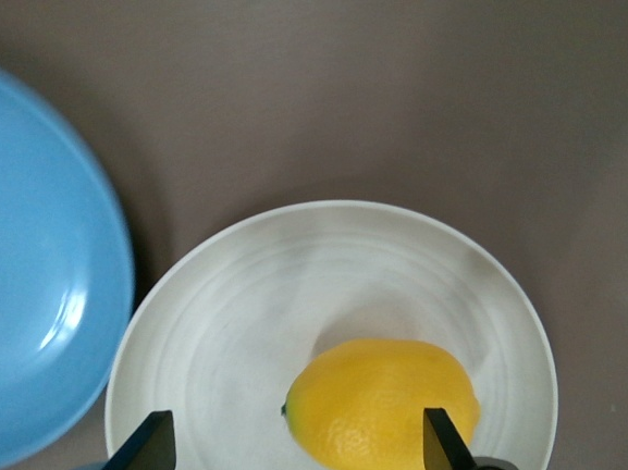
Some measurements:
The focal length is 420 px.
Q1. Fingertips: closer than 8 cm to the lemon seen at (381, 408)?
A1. yes

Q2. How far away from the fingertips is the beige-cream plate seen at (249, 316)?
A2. about 2.6 in

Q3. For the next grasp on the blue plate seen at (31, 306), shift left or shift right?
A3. left

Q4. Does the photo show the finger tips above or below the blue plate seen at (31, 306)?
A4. below

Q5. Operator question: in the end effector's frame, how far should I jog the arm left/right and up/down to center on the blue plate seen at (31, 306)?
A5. 5.4 in to the left / 1.3 in up

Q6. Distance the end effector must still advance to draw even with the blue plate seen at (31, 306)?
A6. about 2.0 in

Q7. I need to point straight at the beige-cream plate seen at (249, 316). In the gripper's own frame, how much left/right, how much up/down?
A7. 1.1 in to the left / 1.0 in up

